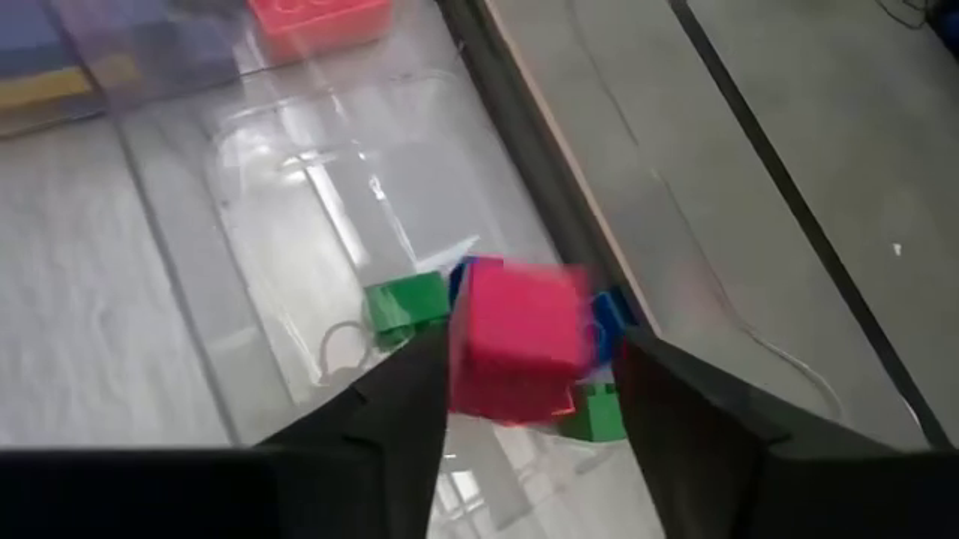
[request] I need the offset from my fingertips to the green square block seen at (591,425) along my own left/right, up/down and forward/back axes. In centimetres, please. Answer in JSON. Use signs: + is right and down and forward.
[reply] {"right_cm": 3.7, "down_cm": 7.9, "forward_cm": 7.6}
